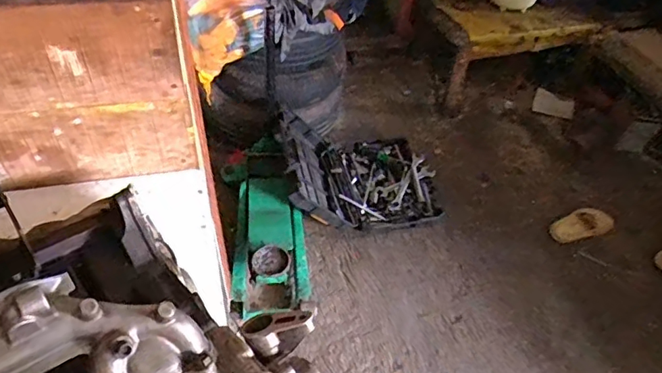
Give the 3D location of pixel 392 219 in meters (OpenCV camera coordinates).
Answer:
(0.212, 0.115, 1.746)

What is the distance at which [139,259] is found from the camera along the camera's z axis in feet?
1.983

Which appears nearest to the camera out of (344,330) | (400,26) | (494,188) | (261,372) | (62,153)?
(261,372)

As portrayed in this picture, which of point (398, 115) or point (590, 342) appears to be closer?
point (590, 342)

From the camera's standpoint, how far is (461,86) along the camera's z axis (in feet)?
7.095

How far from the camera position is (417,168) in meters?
1.857

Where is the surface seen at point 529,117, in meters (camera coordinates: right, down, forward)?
(0.845, -0.294, 2.165)

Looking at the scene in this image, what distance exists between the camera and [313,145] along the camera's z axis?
6.100 ft

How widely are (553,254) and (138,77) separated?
5.048 feet

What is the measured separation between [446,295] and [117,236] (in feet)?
3.986

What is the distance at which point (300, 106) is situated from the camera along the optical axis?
1.796 metres

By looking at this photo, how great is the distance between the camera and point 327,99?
6.246 feet

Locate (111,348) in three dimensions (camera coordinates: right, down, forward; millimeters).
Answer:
(-184, 135, 426)

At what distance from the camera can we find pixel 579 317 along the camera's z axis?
5.431 feet

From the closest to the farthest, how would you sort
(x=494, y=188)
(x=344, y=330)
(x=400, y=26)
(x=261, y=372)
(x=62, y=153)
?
1. (x=261, y=372)
2. (x=62, y=153)
3. (x=344, y=330)
4. (x=494, y=188)
5. (x=400, y=26)

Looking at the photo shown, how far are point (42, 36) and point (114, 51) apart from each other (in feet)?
0.313

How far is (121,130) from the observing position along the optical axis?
885mm

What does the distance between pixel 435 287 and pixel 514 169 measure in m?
0.671

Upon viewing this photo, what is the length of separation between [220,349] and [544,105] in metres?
2.150

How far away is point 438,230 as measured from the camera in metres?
1.787

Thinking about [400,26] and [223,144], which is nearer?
[223,144]

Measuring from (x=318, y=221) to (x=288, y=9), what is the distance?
665 mm
